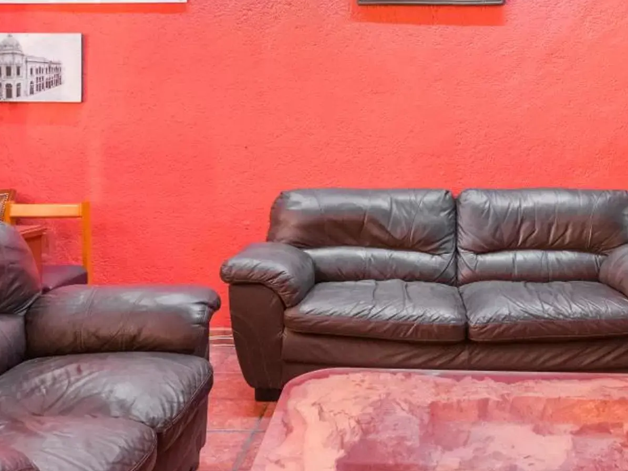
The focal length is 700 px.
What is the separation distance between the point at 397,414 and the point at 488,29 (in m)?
2.48

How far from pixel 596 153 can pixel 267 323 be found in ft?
6.60

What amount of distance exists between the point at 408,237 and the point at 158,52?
5.57 feet

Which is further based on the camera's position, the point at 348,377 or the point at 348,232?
the point at 348,232

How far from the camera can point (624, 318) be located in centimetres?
290

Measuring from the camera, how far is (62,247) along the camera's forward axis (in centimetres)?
402

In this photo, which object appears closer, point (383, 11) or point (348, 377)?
point (348, 377)

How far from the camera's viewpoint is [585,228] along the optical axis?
11.3 feet

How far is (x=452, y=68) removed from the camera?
3.72 m

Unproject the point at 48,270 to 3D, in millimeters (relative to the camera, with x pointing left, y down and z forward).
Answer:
(1222, 146, 3431)

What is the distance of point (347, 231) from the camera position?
355cm

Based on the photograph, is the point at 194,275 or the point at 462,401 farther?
the point at 194,275

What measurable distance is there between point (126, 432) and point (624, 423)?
1.23 m

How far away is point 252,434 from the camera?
9.31 ft

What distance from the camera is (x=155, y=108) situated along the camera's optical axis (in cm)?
389

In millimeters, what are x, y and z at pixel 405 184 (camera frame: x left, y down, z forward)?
(-514, -290, 3847)

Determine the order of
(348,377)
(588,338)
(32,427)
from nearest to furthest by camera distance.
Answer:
(32,427)
(348,377)
(588,338)

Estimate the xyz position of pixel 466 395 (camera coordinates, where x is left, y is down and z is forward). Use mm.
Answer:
(-443, 446, 2055)

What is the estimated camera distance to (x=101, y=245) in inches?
158

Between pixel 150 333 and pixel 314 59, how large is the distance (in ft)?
6.47

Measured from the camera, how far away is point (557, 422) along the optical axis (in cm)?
184

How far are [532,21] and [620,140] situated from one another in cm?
81

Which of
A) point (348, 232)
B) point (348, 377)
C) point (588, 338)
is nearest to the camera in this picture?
point (348, 377)
